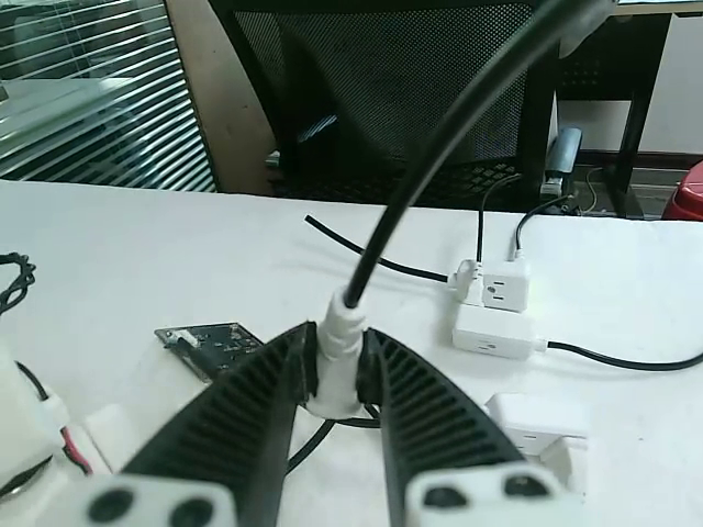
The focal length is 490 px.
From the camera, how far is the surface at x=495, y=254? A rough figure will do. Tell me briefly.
Roughly 41 cm.
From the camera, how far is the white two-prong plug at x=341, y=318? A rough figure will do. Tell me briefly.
Roughly 12 cm.
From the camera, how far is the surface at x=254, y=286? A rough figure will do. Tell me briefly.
Roughly 40 cm.
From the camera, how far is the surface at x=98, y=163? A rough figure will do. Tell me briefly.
Roughly 98 cm.
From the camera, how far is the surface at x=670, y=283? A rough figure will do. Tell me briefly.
Roughly 36 cm.
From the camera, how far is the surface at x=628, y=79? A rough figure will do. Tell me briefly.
Roughly 171 cm.
